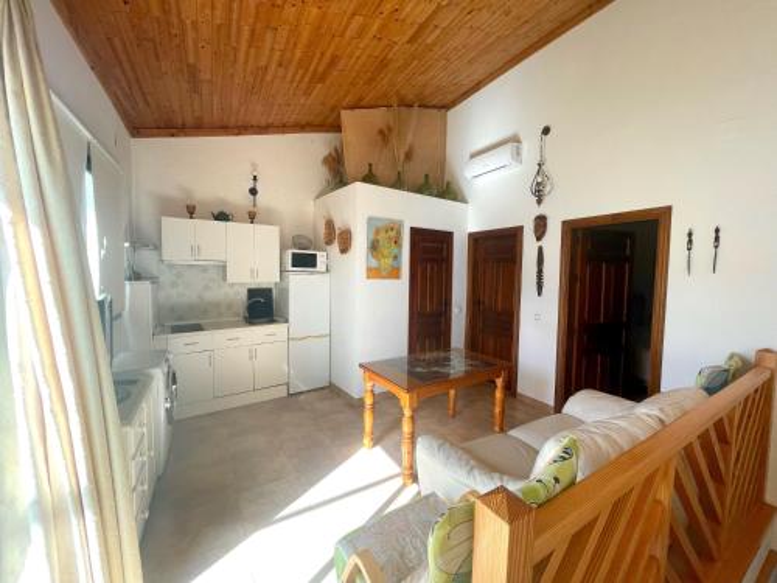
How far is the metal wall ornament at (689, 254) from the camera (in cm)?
248.6
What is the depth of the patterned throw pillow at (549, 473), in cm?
87.9
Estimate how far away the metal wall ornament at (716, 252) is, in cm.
234.6
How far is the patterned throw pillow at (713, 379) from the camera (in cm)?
187.6
